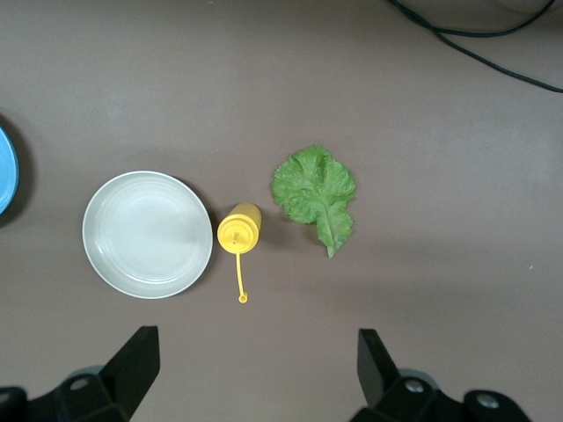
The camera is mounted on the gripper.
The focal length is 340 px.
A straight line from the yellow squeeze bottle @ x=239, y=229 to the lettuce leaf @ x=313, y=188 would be 169 mm long.
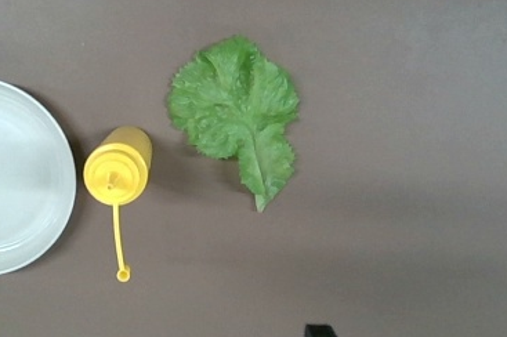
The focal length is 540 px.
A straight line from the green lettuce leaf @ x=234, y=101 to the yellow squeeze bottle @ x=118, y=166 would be 170 mm long.
